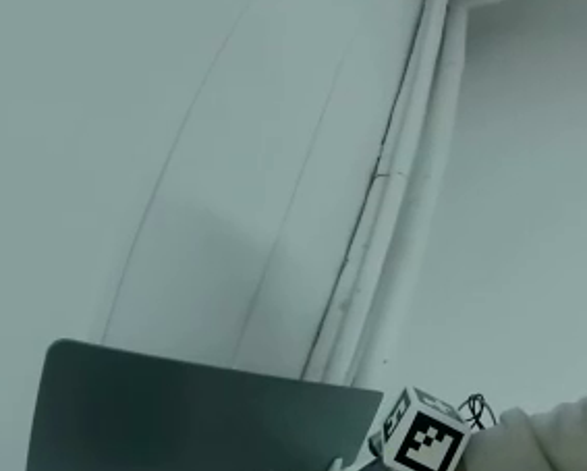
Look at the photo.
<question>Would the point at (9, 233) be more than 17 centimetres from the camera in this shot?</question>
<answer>yep</answer>
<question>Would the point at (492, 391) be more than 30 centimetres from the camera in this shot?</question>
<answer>yep</answer>
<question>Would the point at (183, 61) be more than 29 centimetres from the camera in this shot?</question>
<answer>yep</answer>
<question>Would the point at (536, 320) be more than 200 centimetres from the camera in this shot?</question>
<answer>nope</answer>
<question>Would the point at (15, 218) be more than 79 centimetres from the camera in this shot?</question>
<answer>nope</answer>
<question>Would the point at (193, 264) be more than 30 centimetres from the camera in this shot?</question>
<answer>yep</answer>
